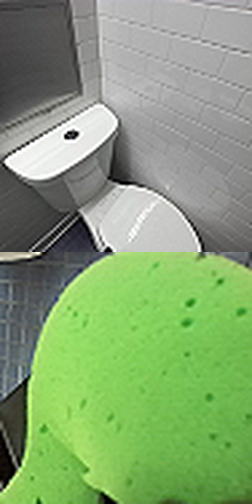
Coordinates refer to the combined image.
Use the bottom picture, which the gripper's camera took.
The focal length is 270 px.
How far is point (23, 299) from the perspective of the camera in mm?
661

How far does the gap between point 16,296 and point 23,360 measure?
0.558 feet

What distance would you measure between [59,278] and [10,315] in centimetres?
18.1

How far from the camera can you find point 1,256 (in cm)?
59.9

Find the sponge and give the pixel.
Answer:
(173,385)

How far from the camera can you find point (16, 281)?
0.66m

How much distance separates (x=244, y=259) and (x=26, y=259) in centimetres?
47.9

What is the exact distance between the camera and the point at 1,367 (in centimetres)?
72.7

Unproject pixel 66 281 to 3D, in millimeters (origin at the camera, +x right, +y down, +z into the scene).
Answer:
(-138, -223, 604)

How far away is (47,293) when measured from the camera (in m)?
0.63

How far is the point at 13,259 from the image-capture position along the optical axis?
63.8 centimetres

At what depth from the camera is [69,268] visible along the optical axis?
598mm

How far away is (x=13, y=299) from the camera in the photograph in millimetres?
670

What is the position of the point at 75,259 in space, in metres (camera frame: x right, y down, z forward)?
(-0.114, -0.265, 0.590)

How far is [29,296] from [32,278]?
4.5 cm
